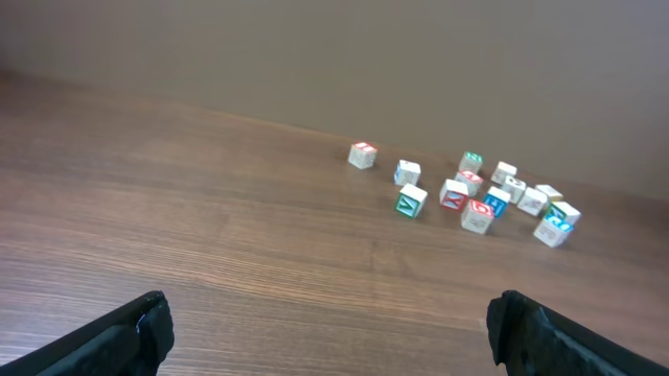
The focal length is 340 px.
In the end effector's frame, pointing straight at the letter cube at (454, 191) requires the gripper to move down.
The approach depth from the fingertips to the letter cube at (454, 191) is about 14.2 inches.
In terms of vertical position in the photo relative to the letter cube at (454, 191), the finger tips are further down.
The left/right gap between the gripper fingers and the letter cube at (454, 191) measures 6.7 inches to the right.
